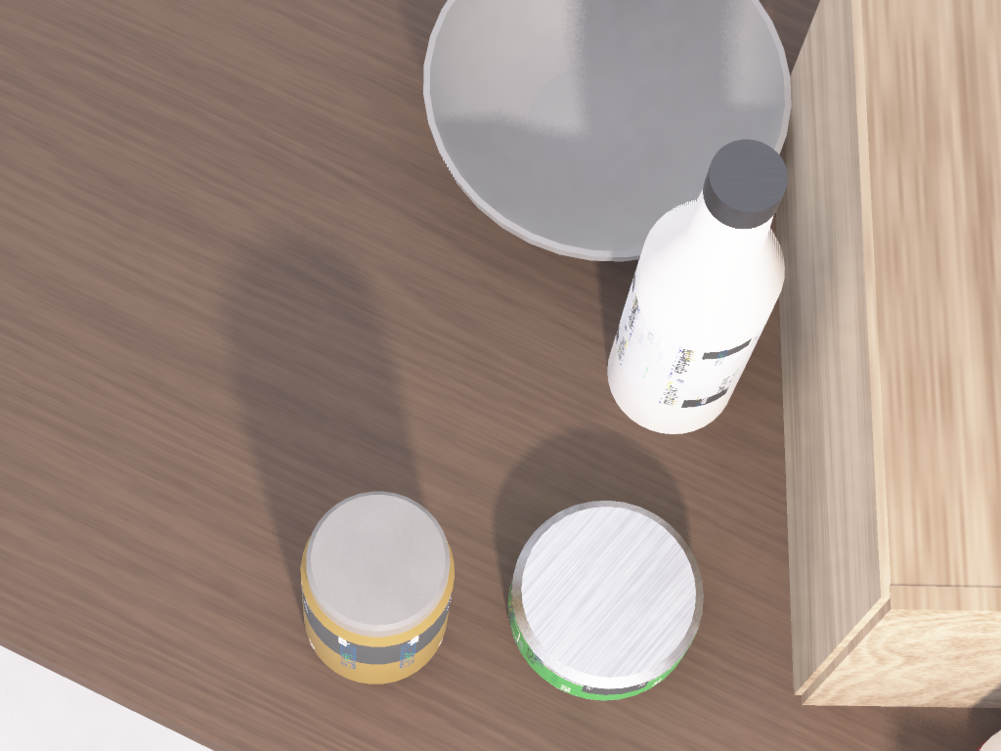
(1) Distance from the bottle near (701,294) to the can near (605,599), in mm?
Solution: 159 mm
(2) Work out how far the jar near (376,587) is from the bowl near (598,110). Report lengths in mm.
Solution: 300 mm
(3) The bottle near (701,294) or the bowl near (598,110), which one's closer?
Solution: the bottle
(4) What's the distance from my viewpoint to the can near (605,599), in mm?
Solution: 1049 mm
(5) Is the camera closer to the spot at (407,561) than to the spot at (534,76)? Reply YES or NO.
Solution: YES
(6) Depth-wise, the jar near (376,587) or the spot at (526,70): which comes first?
Solution: the jar near (376,587)
